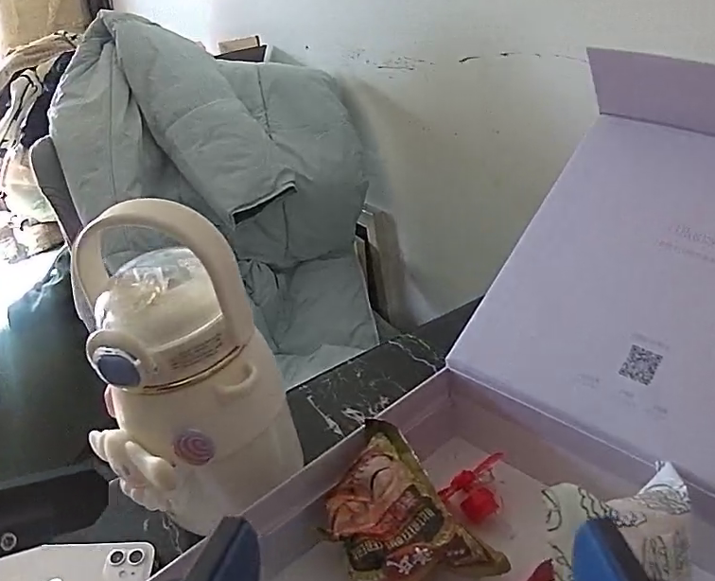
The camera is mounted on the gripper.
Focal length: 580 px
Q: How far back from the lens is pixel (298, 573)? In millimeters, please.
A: 299 mm
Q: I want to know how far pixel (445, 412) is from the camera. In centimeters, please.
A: 36.6 cm
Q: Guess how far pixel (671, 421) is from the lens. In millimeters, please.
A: 261 mm
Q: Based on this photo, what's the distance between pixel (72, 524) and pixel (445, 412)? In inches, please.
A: 10.5 in
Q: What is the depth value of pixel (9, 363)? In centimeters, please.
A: 96.3 cm
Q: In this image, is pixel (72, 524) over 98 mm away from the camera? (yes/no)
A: yes
